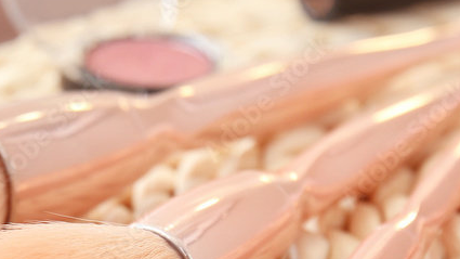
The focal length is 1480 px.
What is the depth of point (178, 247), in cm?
28.2
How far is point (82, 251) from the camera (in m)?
0.271
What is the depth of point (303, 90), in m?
0.349
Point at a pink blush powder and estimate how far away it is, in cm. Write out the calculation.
Location: (147, 62)
Opposite edges: (83, 61), (213, 64)
Span in the image = sqrt((213 - 83)^2 + (64 - 61)^2) = 130 px
Real span: about 3.4 cm
Distance = focal length * real span / span in the image = 1480 * 3.4 / 130 = 38.7 cm
